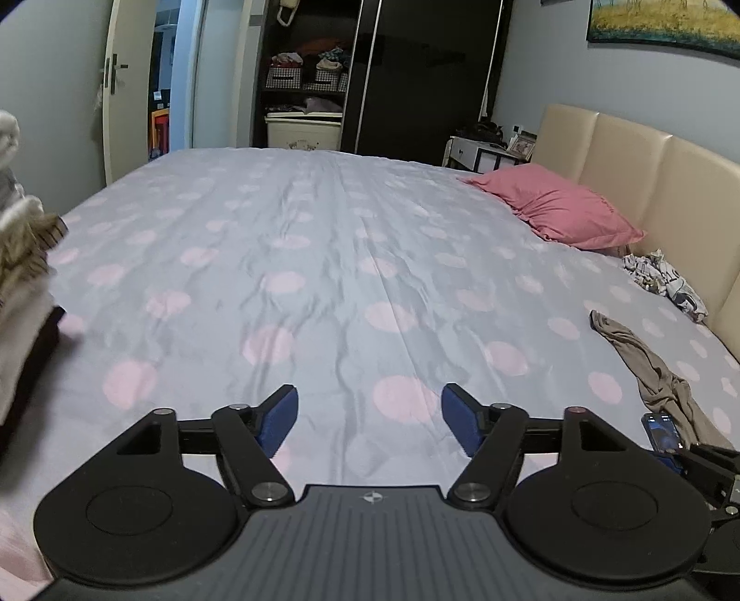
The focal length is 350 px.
Could you estimate how far the beige headboard near (648, 156) is from the camera (mm)? A rough figure will do. Around 918 mm.
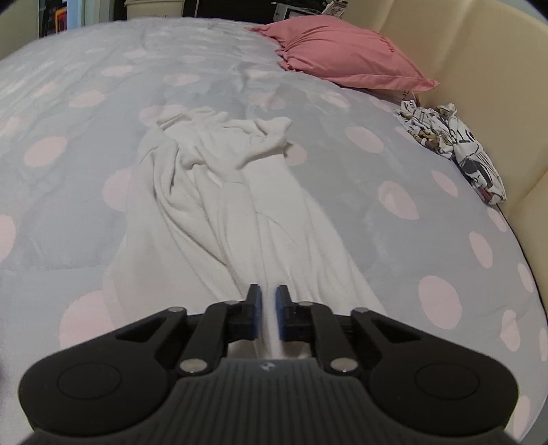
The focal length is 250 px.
Could you estimate how far pixel (96, 290) is from the camera (mm)? A rough figure will do. Around 169 mm.
